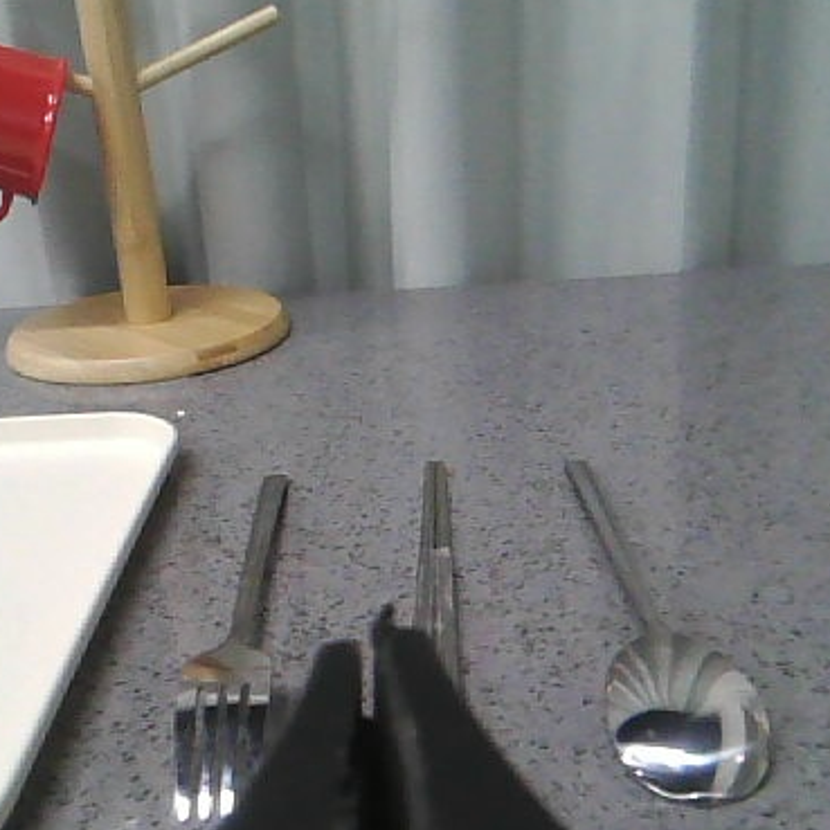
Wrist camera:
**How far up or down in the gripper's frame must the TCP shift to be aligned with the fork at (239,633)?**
10.2 centimeters down.

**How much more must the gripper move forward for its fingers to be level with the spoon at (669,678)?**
14.2 centimeters.

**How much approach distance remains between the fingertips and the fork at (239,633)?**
18.1 centimeters.

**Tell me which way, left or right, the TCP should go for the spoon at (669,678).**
Right.

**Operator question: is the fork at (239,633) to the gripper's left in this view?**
Yes.

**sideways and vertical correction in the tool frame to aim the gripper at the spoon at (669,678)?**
7.5 centimeters to the right / 9.0 centimeters down.

